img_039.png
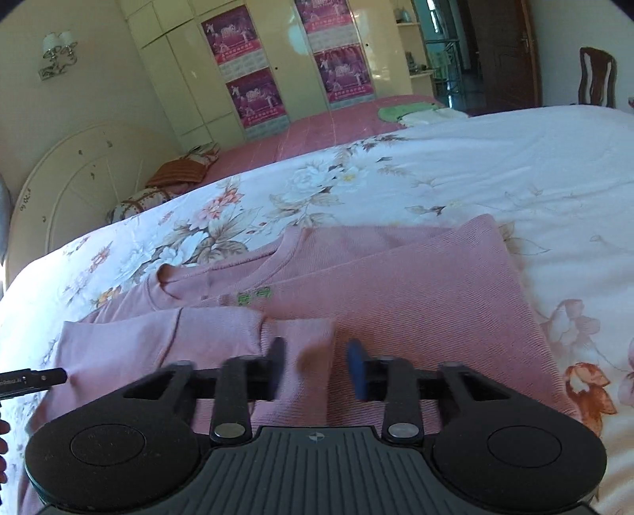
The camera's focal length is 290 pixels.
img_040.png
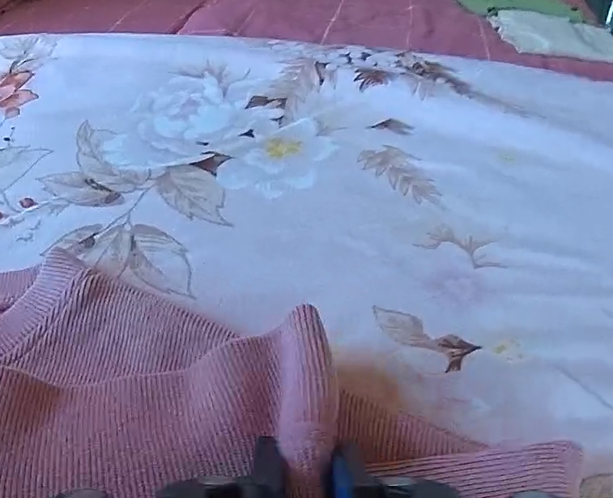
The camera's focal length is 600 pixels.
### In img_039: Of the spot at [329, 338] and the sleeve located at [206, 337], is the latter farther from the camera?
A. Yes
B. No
A.

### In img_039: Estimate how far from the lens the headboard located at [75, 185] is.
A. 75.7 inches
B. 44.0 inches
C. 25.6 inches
B.

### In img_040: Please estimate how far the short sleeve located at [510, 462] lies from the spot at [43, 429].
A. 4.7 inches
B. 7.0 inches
A.

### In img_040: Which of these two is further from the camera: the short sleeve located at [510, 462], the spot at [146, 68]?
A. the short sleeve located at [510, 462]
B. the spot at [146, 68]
B.

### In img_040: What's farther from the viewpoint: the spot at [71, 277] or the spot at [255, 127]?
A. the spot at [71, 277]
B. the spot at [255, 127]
B.

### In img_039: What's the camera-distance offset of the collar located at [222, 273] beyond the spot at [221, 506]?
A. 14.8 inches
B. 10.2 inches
B.

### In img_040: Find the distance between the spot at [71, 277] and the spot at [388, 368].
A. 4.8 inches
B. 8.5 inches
A.

